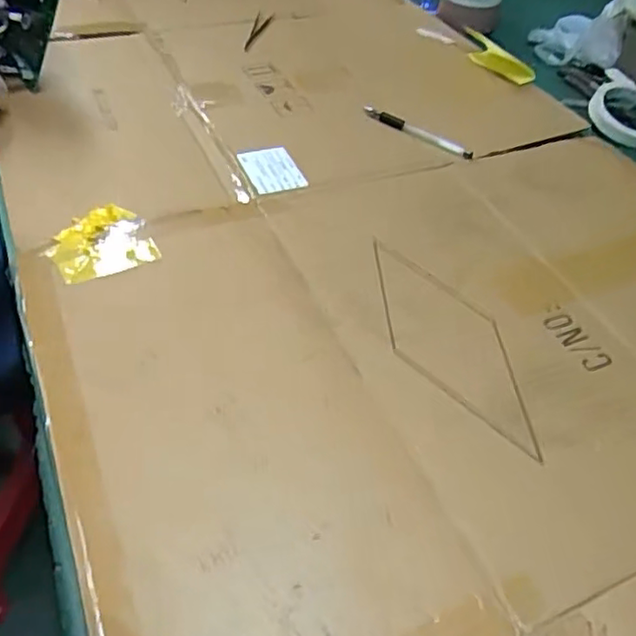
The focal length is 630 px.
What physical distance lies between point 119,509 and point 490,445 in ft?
0.768

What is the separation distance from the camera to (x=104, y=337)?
45.4 centimetres

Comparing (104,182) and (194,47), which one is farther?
(194,47)

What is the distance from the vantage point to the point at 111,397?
0.416 metres

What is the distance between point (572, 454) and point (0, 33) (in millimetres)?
687

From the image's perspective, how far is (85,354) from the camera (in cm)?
44.4

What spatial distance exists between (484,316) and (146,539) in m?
0.295

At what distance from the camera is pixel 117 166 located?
644mm

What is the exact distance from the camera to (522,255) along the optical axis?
553 mm

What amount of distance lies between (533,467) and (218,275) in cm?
26.6

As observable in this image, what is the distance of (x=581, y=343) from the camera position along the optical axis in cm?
49.0

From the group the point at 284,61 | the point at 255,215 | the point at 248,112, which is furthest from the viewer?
the point at 284,61

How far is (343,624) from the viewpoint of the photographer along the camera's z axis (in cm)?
32.9

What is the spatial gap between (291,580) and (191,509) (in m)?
0.071

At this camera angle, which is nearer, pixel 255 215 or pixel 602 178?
pixel 255 215

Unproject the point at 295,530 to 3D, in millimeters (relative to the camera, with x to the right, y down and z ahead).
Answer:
(-12, 120, 362)

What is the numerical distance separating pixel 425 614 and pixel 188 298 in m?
0.268

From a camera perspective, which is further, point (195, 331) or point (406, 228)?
point (406, 228)

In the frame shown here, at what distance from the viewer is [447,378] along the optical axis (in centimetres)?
45.8

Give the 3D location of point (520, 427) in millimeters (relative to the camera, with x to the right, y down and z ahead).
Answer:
(137, 74, 429)

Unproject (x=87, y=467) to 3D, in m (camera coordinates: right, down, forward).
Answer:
(-0.140, 0.091, 0.388)

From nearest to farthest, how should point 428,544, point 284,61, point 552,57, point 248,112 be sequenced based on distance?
point 428,544 < point 248,112 < point 284,61 < point 552,57

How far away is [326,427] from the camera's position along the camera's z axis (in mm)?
412
